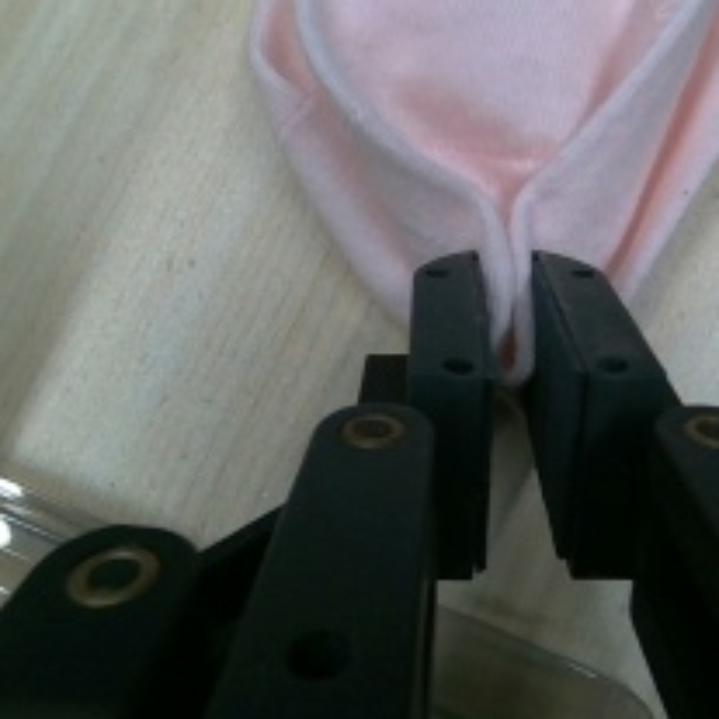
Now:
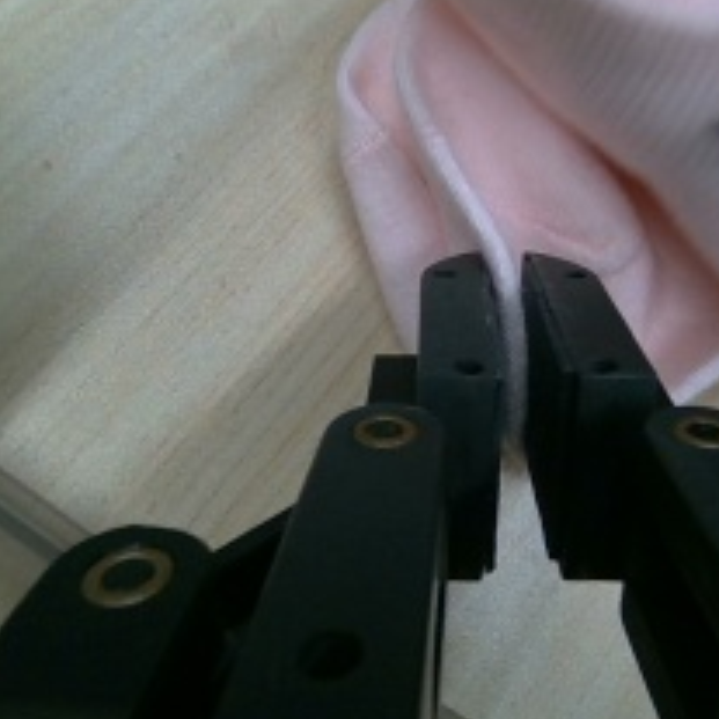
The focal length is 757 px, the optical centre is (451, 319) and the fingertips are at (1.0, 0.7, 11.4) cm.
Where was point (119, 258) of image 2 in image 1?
[74, 266]
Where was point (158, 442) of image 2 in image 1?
[145, 423]
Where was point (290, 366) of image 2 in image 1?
[246, 324]
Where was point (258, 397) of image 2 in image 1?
[225, 360]
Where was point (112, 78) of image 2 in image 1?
[26, 102]
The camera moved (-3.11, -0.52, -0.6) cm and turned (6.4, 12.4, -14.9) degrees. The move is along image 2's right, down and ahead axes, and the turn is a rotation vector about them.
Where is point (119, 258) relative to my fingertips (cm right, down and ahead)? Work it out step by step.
Match in image 1: (74, 266)
Lens distortion: small
Without the rotation = (74, 266) rotated by (-6.4, -12.4, 14.9) degrees = (-132, 217)
Shift in x = -132 - 119 = -251 px
Pixels from centre = -132 - 451 = -583 px
Depth = (focal length * move right - pixels from centre * move ahead) / shift = (757 * (-3.11) - (-583) * (-0.6)) / (-251) = (-2354.27 - 349.8) / (-251) = -2704.07 / (-251) = 10.8 cm
Right of the camera = (x - centre x) * depth / focal length = (119 - 451) * 10.8 / 757 = -4.7 cm
Down from the camera = (y - centre y) * depth / focal length = (258 - 319) * 10.8 / 757 = -0.9 cm
Offset = (right, down, depth) - fingertips = (-4.7, -0.9, 10.8) - (1.0, 0.7, 11.4) = (-5.7, -1.6, -0.6) cm
Between the fingers? no
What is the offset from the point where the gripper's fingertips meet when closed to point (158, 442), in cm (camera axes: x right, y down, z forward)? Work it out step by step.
Match in image 1: (145, 423)
Lens distortion: small
Without the rotation = (145, 423) rotated by (-6.4, -12.4, 14.9) degrees = (-105, 411)
Shift in x = -105 - 158 = -263 px
Pixels from centre = -105 - 451 = -556 px
Depth = (focal length * move right - pixels from centre * move ahead) / shift = (757 * (-3.11) - (-556) * (-0.6)) / (-263) = (-2354.27 - 333.6) / (-263) = -2687.87 / (-263) = 10.2 cm
Right of the camera = (x - centre x) * depth / focal length = (158 - 451) * 10.2 / 757 = -3.9 cm
Down from the camera = (y - centre y) * depth / focal length = (442 - 319) * 10.2 / 757 = 1.7 cm
Offset = (right, down, depth) - fingertips = (-3.9, 1.7, 10.2) - (1.0, 0.7, 11.4) = (-4.9, 1.0, -1.2) cm
Between the fingers? maybe
